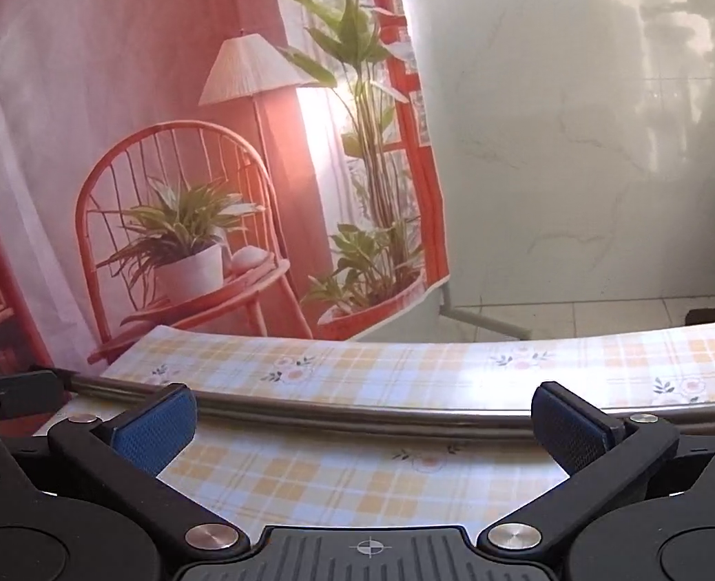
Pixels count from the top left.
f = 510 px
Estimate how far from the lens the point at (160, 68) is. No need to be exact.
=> 812 millimeters
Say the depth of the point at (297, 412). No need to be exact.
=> 513 millimeters
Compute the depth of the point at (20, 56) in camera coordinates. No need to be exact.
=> 642 millimeters
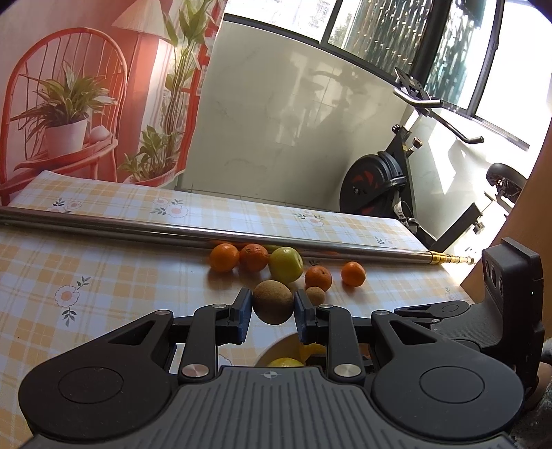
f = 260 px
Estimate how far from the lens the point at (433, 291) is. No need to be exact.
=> 431 millimeters
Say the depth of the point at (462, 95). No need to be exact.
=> 1077 millimeters
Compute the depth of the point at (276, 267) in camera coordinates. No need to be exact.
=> 322 millimeters
